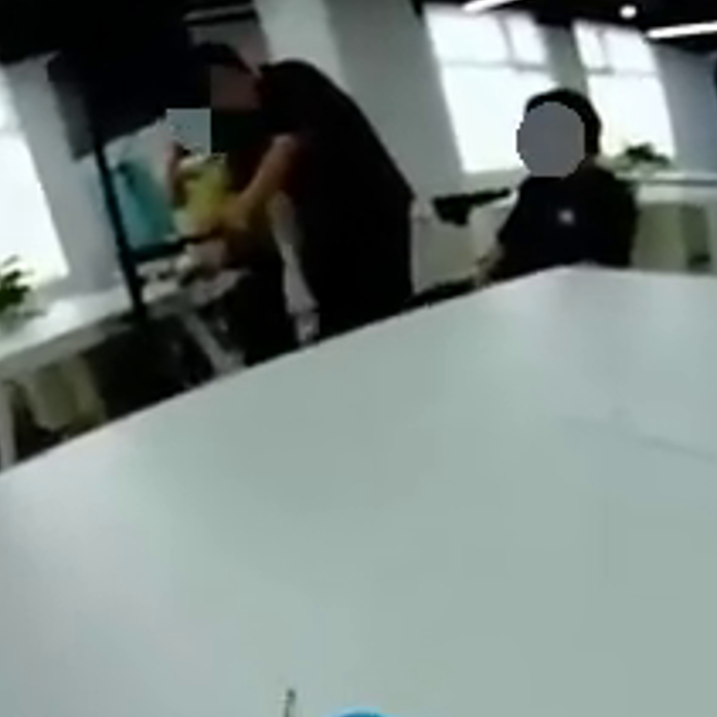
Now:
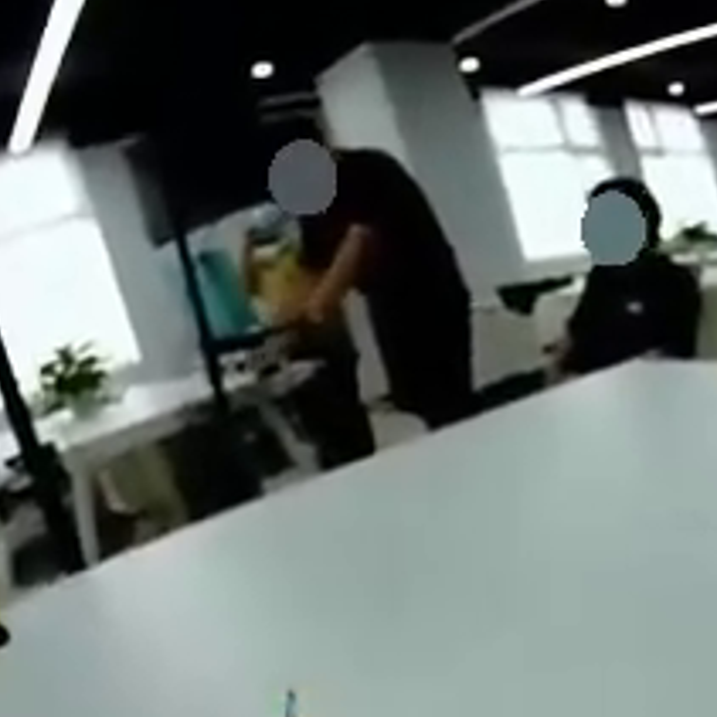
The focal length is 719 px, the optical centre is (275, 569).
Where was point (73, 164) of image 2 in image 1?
[0, 81]
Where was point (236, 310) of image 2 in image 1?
[154, 221]
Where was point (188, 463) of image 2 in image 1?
[110, 375]
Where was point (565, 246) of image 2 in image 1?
[503, 159]
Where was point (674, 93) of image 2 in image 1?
[626, 16]
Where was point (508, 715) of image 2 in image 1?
[364, 628]
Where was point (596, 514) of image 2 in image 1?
[491, 420]
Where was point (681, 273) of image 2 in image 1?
[620, 188]
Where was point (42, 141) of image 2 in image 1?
out of view
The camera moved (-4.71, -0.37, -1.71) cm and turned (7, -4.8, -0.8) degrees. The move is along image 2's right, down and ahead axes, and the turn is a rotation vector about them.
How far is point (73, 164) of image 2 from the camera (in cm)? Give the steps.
In image 1: (0, 81)
Lens distortion: too large to triangulate
Depth ≈ 368.0 cm
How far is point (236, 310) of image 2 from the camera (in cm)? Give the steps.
In image 1: (154, 221)
Lens distortion: too large to triangulate
Depth ≈ 181.9 cm
